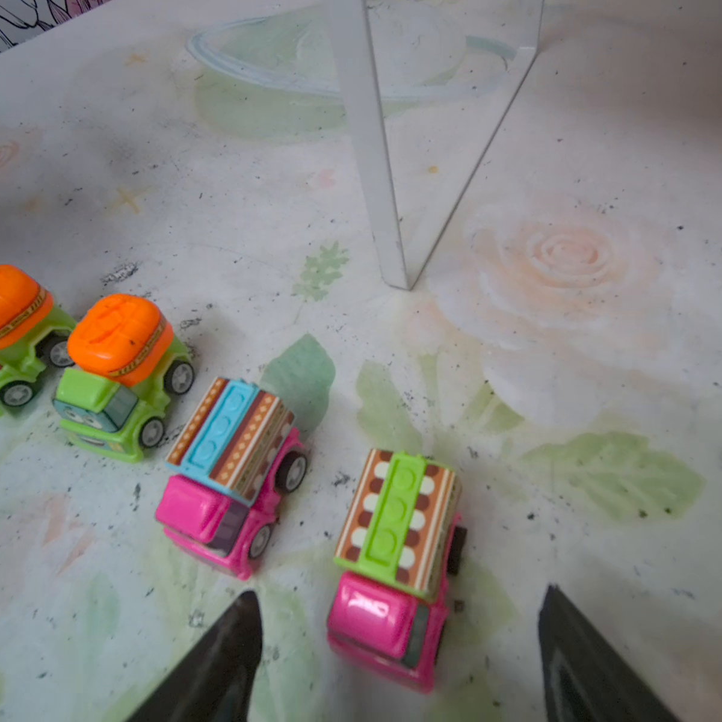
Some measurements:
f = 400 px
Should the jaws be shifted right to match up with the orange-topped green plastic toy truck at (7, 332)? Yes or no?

no

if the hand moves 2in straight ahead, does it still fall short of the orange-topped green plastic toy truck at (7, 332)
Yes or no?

yes

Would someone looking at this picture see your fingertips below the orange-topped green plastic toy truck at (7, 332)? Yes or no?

yes

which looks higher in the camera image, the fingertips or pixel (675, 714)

the fingertips

